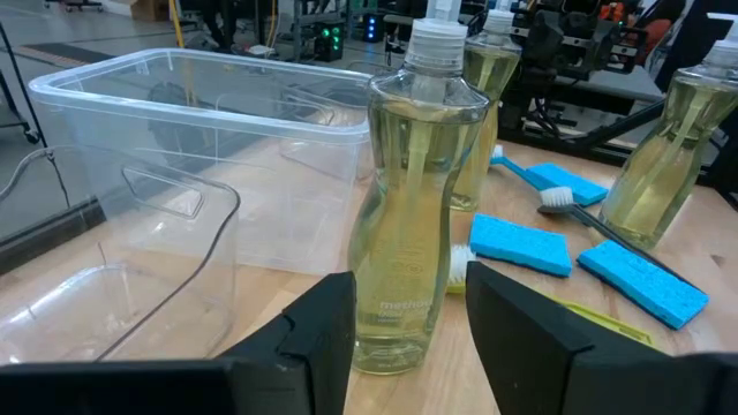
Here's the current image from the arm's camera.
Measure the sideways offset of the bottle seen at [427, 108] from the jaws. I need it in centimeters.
1.5 cm to the right
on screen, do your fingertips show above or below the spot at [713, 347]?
above
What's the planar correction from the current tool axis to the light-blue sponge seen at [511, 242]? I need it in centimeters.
13.7 cm to the right; 11.1 cm down
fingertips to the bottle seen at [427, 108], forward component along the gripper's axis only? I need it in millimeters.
80 mm
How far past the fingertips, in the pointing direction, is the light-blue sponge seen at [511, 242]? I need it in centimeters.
26.6 cm
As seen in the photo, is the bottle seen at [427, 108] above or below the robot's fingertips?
above
